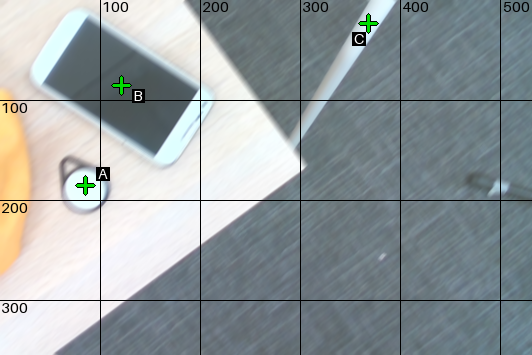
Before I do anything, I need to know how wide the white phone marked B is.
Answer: 0.072 m
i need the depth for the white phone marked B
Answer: 0.469 m
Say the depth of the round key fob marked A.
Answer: 0.469 m
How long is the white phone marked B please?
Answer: 0.139 m
